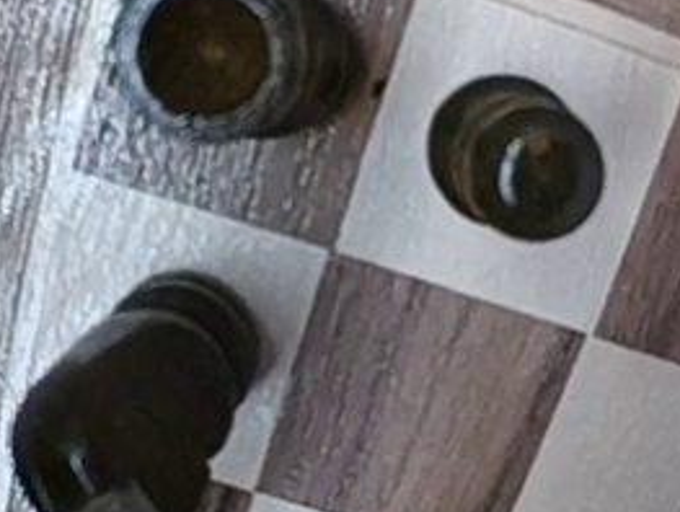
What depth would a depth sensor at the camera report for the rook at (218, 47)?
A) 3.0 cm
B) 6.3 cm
B)
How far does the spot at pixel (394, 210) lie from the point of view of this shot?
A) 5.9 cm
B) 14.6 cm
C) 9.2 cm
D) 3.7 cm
C)
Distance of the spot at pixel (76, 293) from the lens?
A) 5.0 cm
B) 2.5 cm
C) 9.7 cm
C)
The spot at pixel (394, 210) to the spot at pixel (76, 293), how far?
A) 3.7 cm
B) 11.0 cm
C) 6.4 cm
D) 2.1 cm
A)
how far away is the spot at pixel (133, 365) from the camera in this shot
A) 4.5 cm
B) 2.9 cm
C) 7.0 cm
C)
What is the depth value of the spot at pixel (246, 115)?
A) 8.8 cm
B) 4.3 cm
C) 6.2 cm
C)
